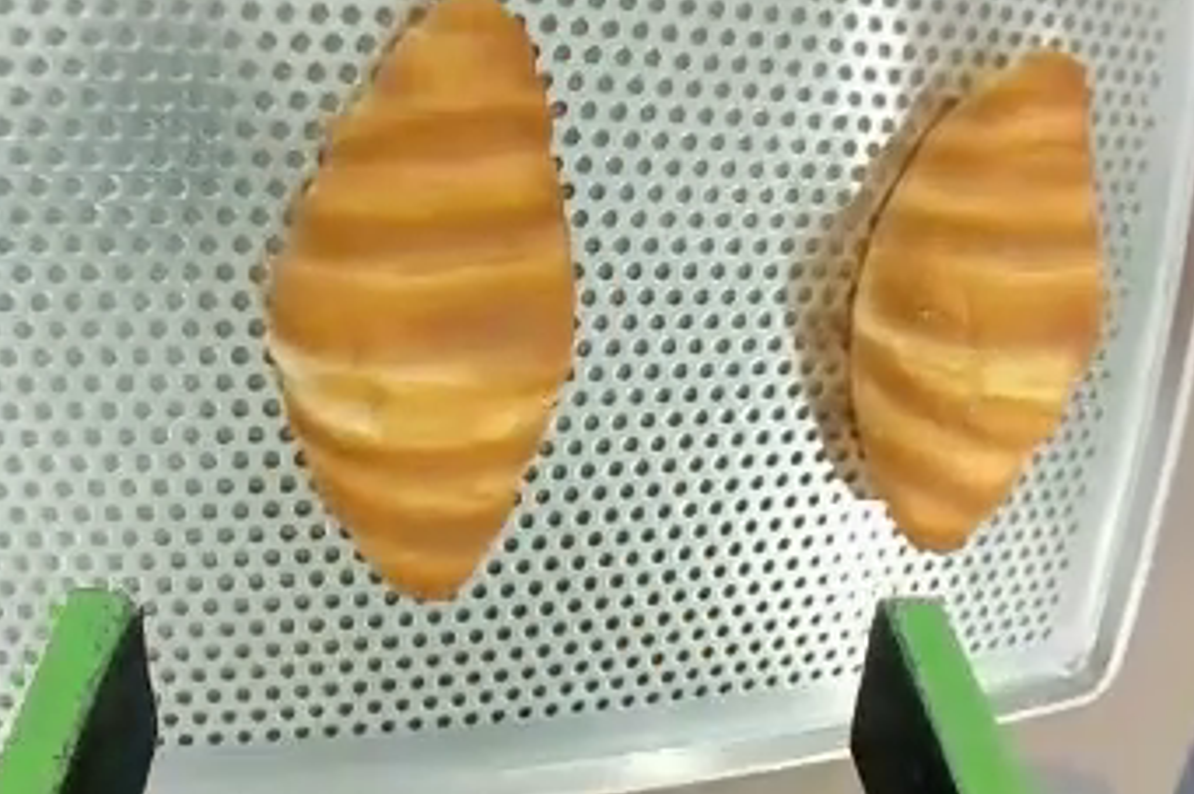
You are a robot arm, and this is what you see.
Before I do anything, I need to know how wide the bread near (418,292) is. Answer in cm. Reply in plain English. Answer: Around 6.8 centimeters, I'd say.
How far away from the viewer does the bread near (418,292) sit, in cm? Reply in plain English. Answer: The camera is 27.0 centimeters from the bread near (418,292).
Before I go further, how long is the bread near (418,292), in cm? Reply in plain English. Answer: Looks like 13.8 centimeters.
